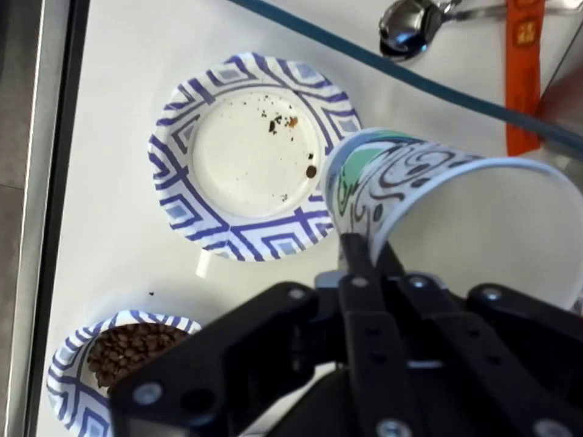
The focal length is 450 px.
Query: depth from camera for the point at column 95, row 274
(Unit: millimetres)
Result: It's 360 mm away.
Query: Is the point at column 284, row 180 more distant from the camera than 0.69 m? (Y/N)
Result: N.
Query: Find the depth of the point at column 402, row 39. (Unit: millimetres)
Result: It's about 300 mm away.
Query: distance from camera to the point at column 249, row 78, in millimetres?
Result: Close to 297 mm.
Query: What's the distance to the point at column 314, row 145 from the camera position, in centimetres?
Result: 34.5 cm or so.
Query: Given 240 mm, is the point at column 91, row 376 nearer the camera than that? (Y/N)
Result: N.
